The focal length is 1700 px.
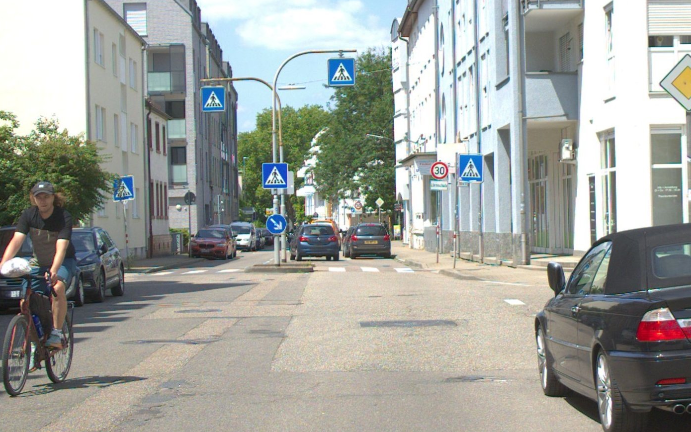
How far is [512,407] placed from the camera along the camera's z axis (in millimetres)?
13430

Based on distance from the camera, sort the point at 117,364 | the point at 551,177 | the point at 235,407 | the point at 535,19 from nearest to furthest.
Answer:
the point at 235,407
the point at 117,364
the point at 535,19
the point at 551,177

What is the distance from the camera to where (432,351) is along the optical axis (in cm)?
1850

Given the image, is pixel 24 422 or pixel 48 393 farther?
pixel 48 393

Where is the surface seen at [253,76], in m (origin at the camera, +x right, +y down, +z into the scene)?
(-3.02, -4.55, 56.13)

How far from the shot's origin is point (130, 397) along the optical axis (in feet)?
46.0

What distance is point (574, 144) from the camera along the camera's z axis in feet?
164

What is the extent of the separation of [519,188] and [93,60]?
1718 centimetres

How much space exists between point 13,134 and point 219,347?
3785cm

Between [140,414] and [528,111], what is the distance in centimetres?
3388

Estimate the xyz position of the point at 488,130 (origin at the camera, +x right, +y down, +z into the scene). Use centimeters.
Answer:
(484, -287, 5758)

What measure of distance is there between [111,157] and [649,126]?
68.6 feet

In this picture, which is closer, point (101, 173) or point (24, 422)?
point (24, 422)

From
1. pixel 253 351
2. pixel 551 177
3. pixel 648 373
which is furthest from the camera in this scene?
pixel 551 177

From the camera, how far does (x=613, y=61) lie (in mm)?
42772

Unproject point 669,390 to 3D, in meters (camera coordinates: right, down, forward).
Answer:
(1.97, 1.05, 10.34)

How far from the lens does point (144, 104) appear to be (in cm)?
7118

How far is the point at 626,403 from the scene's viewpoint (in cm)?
1102

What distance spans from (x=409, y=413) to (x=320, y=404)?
89cm

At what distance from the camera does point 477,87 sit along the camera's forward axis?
59878mm

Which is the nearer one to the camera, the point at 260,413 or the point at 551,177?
the point at 260,413

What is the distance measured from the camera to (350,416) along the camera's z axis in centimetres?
1284

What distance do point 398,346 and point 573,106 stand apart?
2738cm
